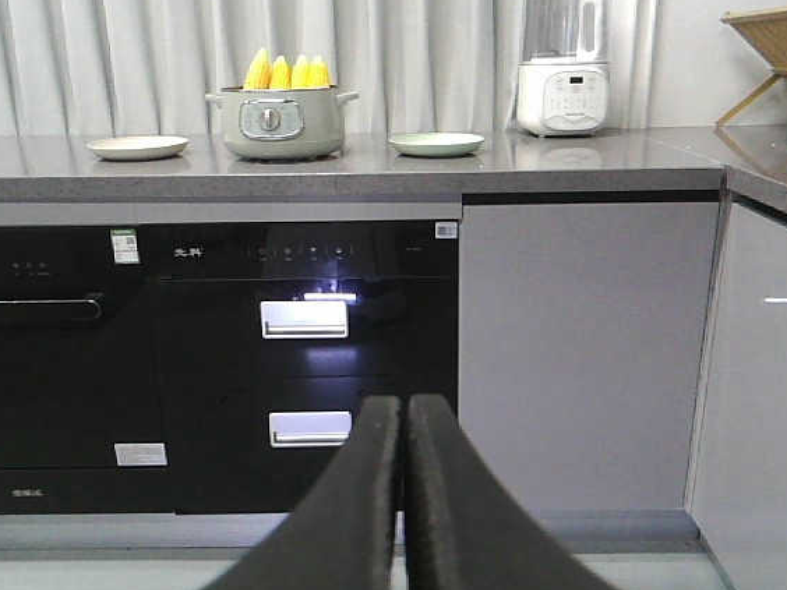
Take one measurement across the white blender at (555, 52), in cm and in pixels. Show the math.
Physical size ≈ 20.1 cm
Opposite edges: (524, 51), (607, 54)
Size in the image = √((607 − 524)² + (54 − 51)²) = 83 px
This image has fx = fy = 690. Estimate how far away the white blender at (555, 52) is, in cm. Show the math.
Distance from the camera = focal length × physical size / size in the image = 690 × 20.1 / 83 = 167.1 cm
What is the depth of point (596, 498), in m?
1.415
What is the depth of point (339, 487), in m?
0.086
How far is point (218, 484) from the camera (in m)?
1.405
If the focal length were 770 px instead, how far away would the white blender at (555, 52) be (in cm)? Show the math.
Distance from the camera = focal length × physical size / size in the image = 770 × 20.1 / 83 = 186.5 cm
